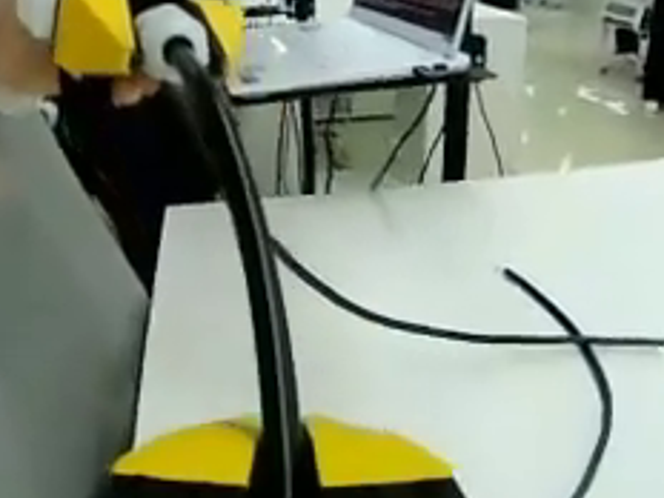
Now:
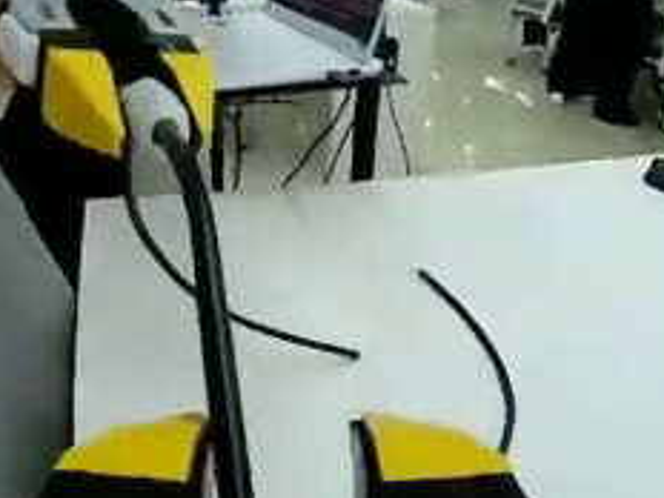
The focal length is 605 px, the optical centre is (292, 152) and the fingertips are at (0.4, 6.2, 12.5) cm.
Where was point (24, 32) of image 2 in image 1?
out of view
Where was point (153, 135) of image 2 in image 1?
[164, 54]
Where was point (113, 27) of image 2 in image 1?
out of view
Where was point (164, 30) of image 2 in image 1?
out of view
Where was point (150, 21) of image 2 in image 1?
out of view
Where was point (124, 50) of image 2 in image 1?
out of view
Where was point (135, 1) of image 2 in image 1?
out of view
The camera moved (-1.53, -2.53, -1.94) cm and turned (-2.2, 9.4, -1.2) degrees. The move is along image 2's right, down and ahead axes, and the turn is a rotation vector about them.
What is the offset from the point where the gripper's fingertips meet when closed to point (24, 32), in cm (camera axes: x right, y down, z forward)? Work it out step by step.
In image 1: out of view, so can't triangulate
Depth by eye ≈ 21.7 cm
Right of the camera ≈ -10.5 cm
Down from the camera ≈ -4.7 cm
From the fingertips = (right, down, depth) - fingertips = (-10.5, -4.7, 21.7) - (0.4, 6.2, 12.5) = (-10.9, -10.9, 9.2) cm
Between the fingers? no
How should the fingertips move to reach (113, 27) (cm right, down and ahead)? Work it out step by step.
In image 1: out of view, so can't triangulate
Depth by eye ≈ 26.0 cm
Right of the camera ≈ -8.1 cm
Down from the camera ≈ -5.6 cm
From the fingertips = (right, down, depth) - fingertips = (-8.1, -5.6, 26.0) - (0.4, 6.2, 12.5) = (-8.5, -11.8, 13.5) cm
Between the fingers? no
